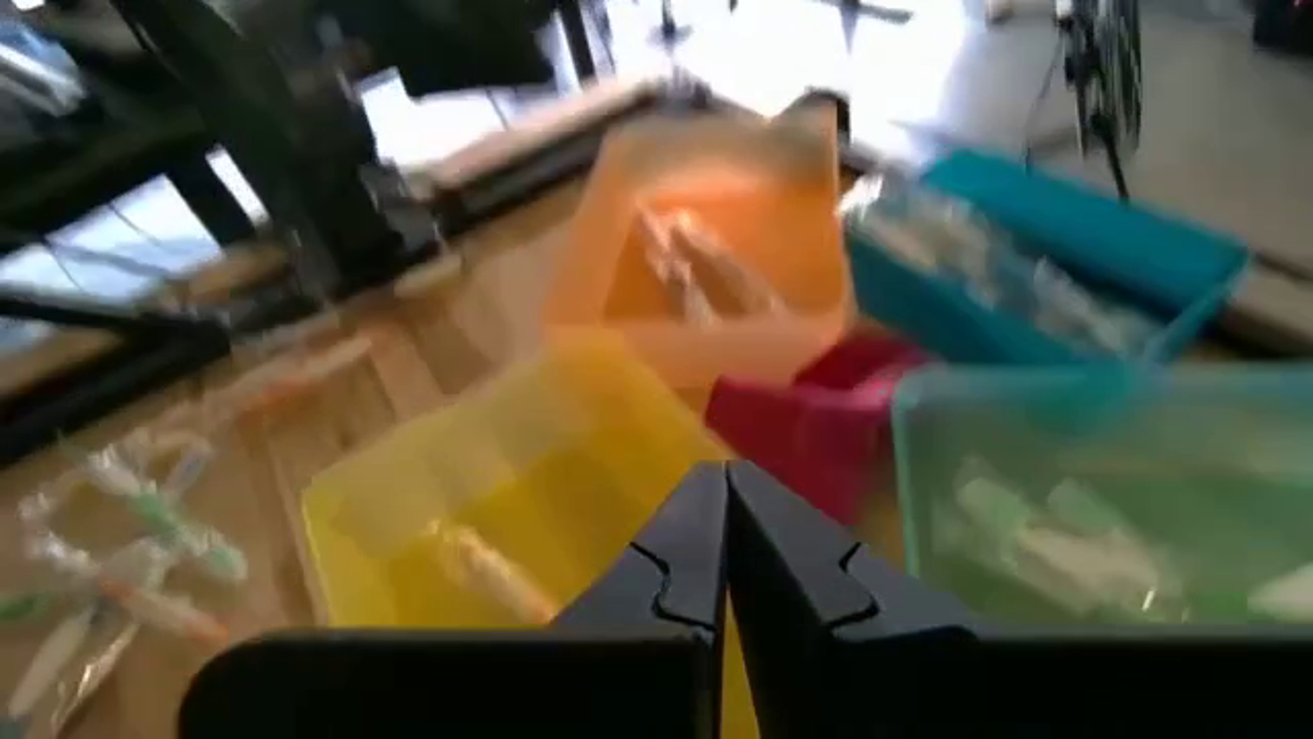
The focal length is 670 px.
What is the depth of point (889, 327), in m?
0.426
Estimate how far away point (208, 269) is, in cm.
64.2
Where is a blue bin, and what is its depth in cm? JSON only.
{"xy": [1174, 265], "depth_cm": 37.1}
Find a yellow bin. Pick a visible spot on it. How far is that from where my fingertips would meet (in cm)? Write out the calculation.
Where the fingertips would meet: at (733, 481), depth ≈ 10.9 cm
Yellow bin: at (507, 489), depth ≈ 40.1 cm
Ahead = object depth - fingertip depth = 40.1 - 10.9 = 29.2 cm
Right of the fingertips ≈ -10.8 cm
Down from the fingertips ≈ 5.5 cm
Straight-line distance = √(ahead² + right² + down²) = √(29.2² + (-10.8)² + 5.5²) = 31.6 cm
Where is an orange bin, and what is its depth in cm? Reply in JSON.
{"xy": [741, 171], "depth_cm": 57.2}
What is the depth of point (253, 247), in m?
0.648
